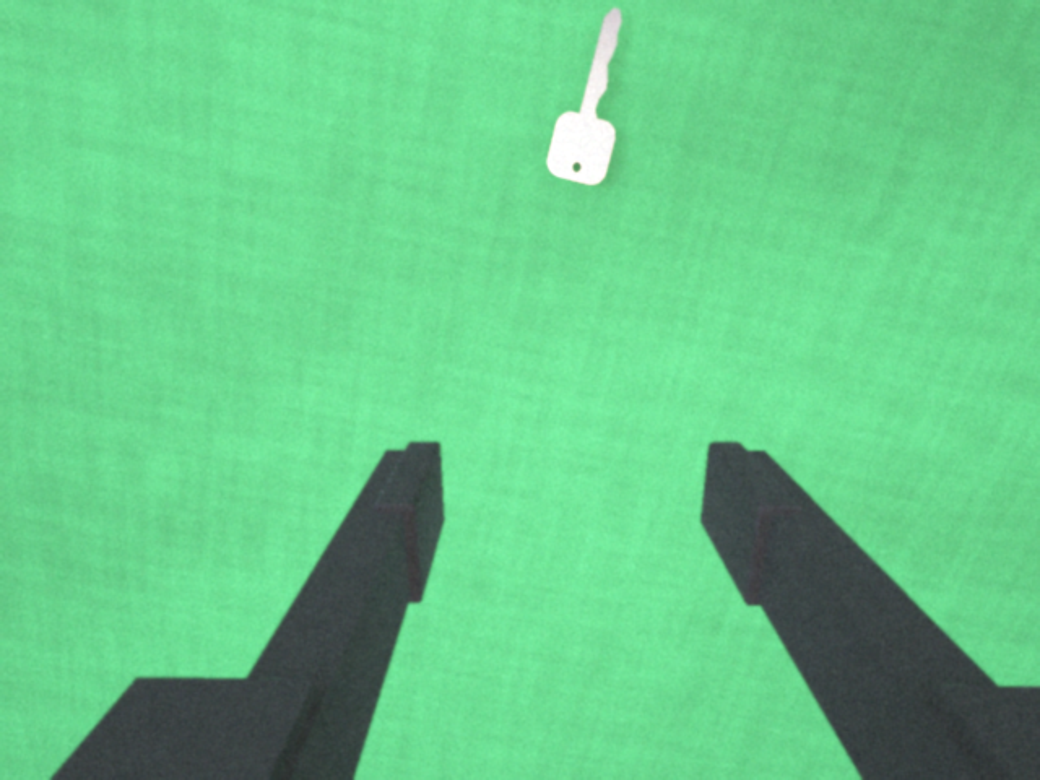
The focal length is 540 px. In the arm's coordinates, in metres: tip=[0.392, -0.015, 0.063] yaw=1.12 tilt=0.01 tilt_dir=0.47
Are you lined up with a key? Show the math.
Key: at (584, 129)
Going straight down, the gripper lands at: (555, 375)
Error right in the picture ≈ 0.008 m
Error up in the picture ≈ 0.088 m
Picture right, in the arm's axes = (cos(yaw), sin(yaw)) = (cos(1.12), sin(1.12)) = (0.436, 0.900)
Picture up, in the arm's axes = (-sin(yaw), cos(yaw)) = (-0.900, 0.436)
Move = error right × picture right + error up × picture up = 0.008 × (0.436, 0.900) + 0.088 × (-0.900, 0.436) = (-0.076, 0.046) m
Goal = tip + move = (0.392, -0.015) + (-0.076, 0.046) = (0.316, 0.031) m
Distance to move = √((-0.076)² + 0.046²) = 0.089 m
Lined up (within 0.02 m)? 0.089 ≥ 0.02, so no
